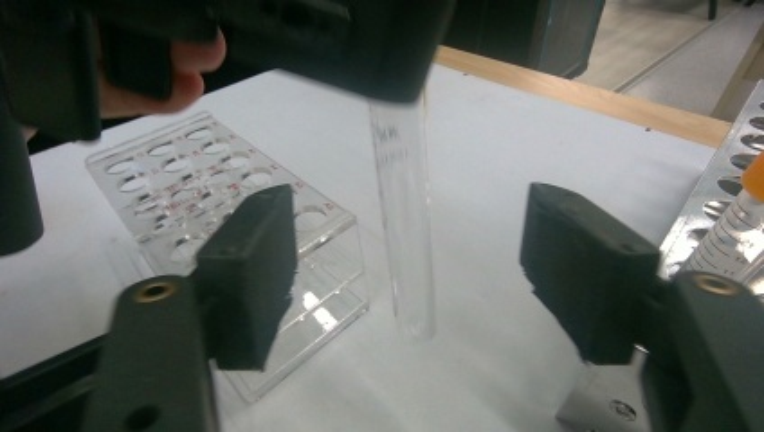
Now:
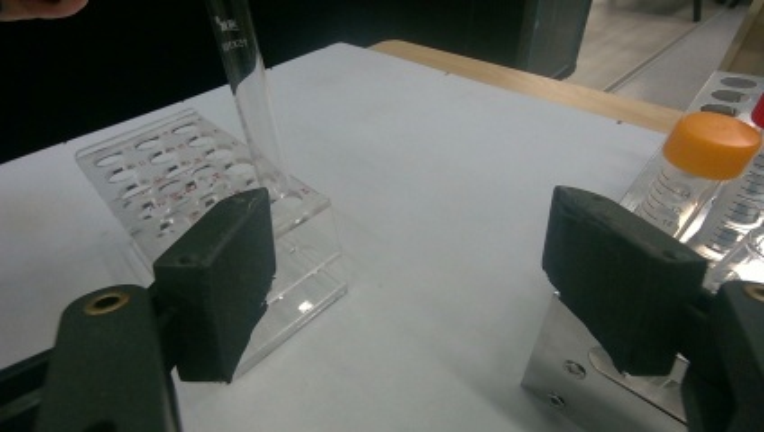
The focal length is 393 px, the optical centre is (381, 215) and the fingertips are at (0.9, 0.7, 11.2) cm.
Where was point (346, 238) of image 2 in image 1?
[370, 255]
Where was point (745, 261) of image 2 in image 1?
out of view
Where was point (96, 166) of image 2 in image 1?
[107, 173]
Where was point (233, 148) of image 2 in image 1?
[250, 156]
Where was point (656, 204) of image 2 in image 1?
[729, 238]
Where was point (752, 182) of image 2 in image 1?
out of view
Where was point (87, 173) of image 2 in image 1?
[97, 181]
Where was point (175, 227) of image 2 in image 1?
[190, 242]
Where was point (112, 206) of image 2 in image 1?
[122, 213]
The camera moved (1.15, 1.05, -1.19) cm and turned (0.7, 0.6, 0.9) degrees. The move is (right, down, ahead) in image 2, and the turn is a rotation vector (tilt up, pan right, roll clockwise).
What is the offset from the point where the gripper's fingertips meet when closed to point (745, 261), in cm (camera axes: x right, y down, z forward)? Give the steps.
In image 1: out of view, so can't triangulate
Depth: about 14.3 cm
Right of the camera: about 13.4 cm
Down from the camera: about 1.7 cm
Offset = (right, down, depth) - fingertips = (13.4, 1.7, 14.3) - (0.9, 0.7, 11.2) = (12.5, 1.0, 3.1) cm
Between the fingers? no
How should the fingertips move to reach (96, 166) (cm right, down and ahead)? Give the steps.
In image 1: (107, 173)
Lens distortion: small
Corrected for the turn = (107, 173) rotated by (-0.7, -0.6, -0.9) degrees = (101, 182)
Shift in y = 182 - 166 = 16 px
Pixels from centre = 182 - 215 = -33 px
Depth = (focal length * move down - pixels from centre * move ahead) / shift = (393 * 1.05 - (-33) * (-1.19)) / 16 = (412.65 - 39.27) / 16 = 373.38 / 16 = 23.3 cm
Right of the camera: about -17.1 cm
Down from the camera: about -3.0 cm
Offset = (right, down, depth) - fingertips = (-17.1, -3.0, 23.3) - (0.9, 0.7, 11.2) = (-18.0, -3.7, 12.1) cm
Between the fingers? no
